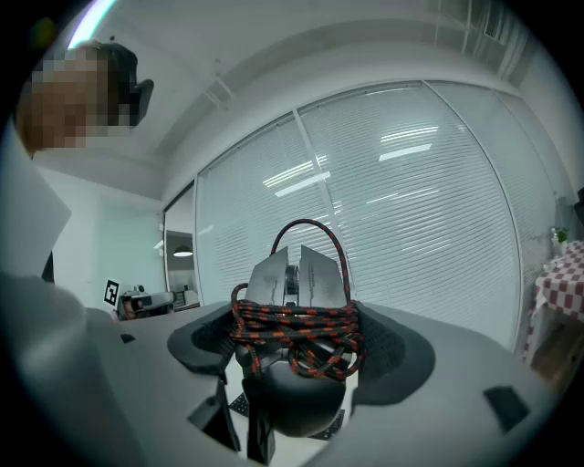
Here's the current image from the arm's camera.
What's the distance from my viewpoint to the spot at pixel (418,250)? In cm, please. Roughly is fine. Format: JSON
Answer:
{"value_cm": 54}
Which is further off, the spot at pixel (180,228) or the spot at pixel (372,158)? Format: JSON
Answer:
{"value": "spot at pixel (180,228)"}
Any idea how far the spot at pixel (370,262) is from the spot at pixel (340,235)? In cm, please. Roughly is fine. Format: JSON
Answer:
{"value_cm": 20}
The spot at pixel (167,217) to the spot at pixel (418,250), how far? In cm, please. Roughly is fine. Format: JSON
Answer:
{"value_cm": 260}
what depth is the spot at pixel (340,235) at
In cm, please. Roughly is fine. Format: JSON
Answer:
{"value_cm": 68}
At what distance from the camera does the spot at pixel (370,262) appear? In cm, please. Roughly is fine. Format: JSON
Answer:
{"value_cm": 61}
Is the spot at pixel (167,217) nearer to the point the photo was taken from than the spot at pixel (374,237)? Format: JSON
Answer:
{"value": false}
